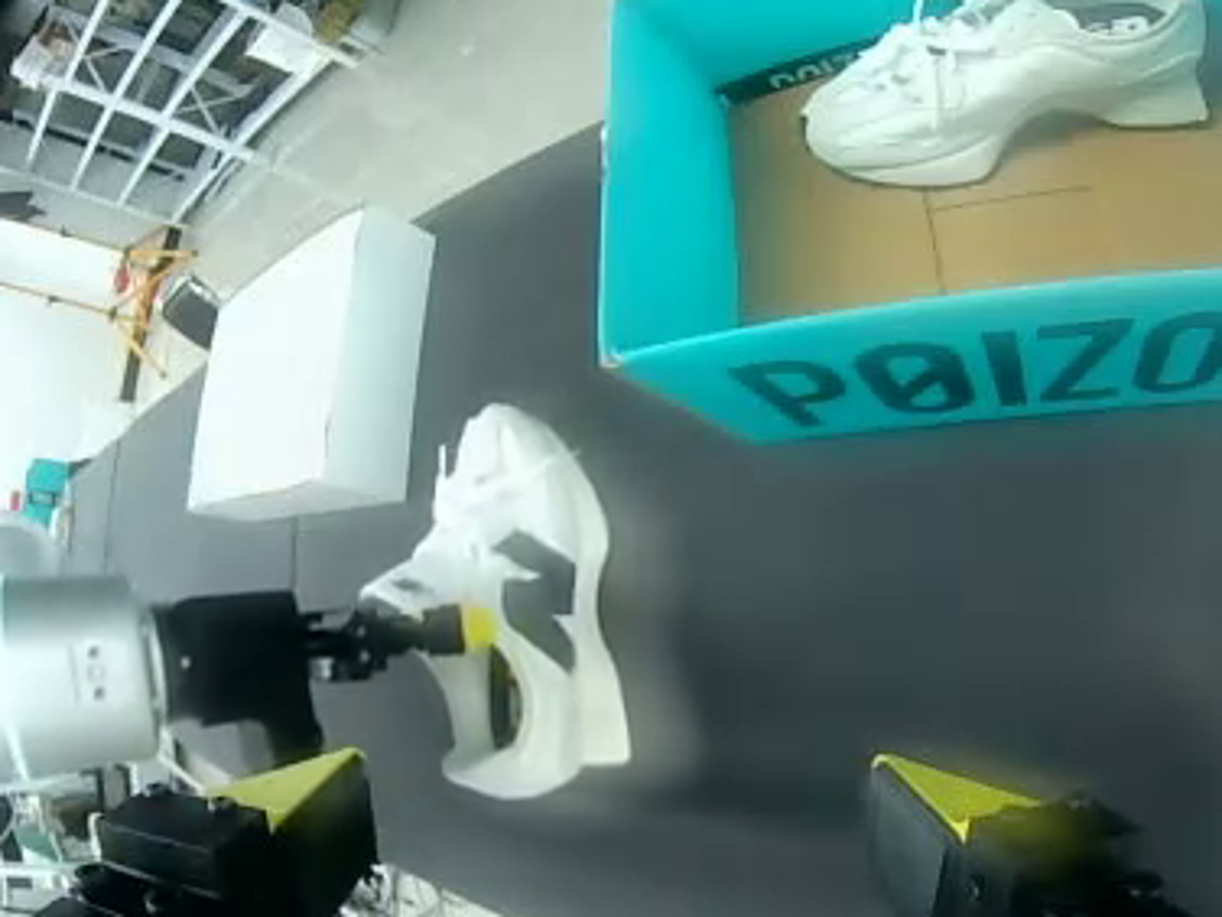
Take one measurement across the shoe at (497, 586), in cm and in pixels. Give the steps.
Real size ≈ 23.7 cm
Opposite edges: (442, 468), (582, 765)
Apparent size = √((582 - 442)² + (765 - 468)²) = 328 px
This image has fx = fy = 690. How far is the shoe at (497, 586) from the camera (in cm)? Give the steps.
Distance from the camera = focal length · real size / apparent size = 690 · 23.7 / 328 = 49.9 cm
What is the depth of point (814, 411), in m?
0.360
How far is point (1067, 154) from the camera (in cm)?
32.3
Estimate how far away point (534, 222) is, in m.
0.589
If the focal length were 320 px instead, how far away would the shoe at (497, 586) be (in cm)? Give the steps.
Distance from the camera = focal length · real size / apparent size = 320 · 23.7 / 328 = 23.1 cm
